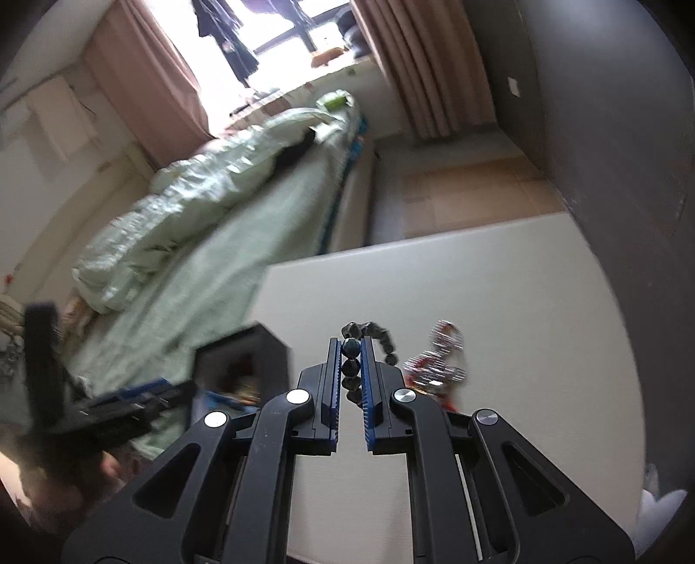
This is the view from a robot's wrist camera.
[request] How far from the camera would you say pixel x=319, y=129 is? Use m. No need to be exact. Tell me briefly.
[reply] 0.88 m from the camera.
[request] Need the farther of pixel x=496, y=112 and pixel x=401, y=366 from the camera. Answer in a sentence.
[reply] The farther one is pixel x=496, y=112.
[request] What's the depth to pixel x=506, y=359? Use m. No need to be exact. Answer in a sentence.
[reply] The depth is 0.19 m.
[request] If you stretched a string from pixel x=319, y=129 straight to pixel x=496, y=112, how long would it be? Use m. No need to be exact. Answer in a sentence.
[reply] It's about 1.18 m.
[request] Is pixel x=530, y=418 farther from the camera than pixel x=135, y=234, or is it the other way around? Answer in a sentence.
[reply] Pixel x=135, y=234 is further away.
